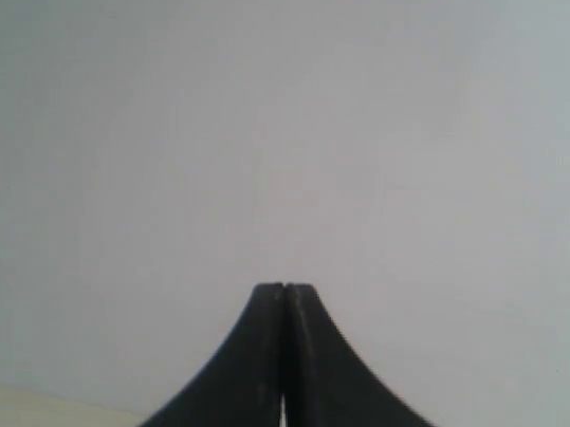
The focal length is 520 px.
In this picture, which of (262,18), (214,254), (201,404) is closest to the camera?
(201,404)

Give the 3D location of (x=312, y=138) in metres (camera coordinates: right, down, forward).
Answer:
(0.034, -0.093, 0.641)

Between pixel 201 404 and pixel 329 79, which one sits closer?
pixel 201 404

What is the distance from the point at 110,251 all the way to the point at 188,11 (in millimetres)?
314

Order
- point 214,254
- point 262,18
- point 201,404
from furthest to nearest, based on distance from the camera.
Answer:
1. point 214,254
2. point 262,18
3. point 201,404

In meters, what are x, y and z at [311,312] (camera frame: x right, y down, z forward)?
(0.005, 0.019, 0.102)

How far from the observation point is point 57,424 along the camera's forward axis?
2.116 feet

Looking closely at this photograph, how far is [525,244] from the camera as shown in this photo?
2.164 feet

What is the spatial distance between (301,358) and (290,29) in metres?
0.589

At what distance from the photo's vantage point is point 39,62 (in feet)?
2.075

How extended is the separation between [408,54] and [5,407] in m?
0.653

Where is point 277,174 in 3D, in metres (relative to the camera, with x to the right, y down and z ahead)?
(-0.009, -0.048, 0.648)

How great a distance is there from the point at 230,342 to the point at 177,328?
2.017 ft

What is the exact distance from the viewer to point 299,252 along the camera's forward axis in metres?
0.664

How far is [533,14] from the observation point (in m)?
0.610

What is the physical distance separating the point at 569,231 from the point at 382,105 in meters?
0.282

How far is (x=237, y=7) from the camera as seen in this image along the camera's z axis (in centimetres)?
61.9

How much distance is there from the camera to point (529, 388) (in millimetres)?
687

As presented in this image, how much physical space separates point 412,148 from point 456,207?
0.093 metres

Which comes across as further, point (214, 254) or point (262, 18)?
point (214, 254)

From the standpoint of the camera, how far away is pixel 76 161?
2.128ft

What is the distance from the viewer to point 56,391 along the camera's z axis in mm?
692

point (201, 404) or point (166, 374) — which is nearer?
point (201, 404)
